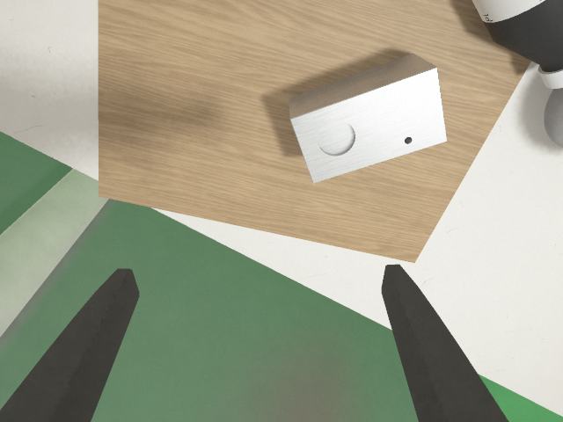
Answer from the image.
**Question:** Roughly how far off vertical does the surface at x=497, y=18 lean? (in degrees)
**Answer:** approx. 22°

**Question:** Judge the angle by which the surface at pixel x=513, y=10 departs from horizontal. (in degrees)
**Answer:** approx. 47°

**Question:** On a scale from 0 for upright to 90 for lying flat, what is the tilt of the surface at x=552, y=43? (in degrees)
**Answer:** approx. 52°

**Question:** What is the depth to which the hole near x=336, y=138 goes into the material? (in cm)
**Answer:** approx. 0.4 centimeters

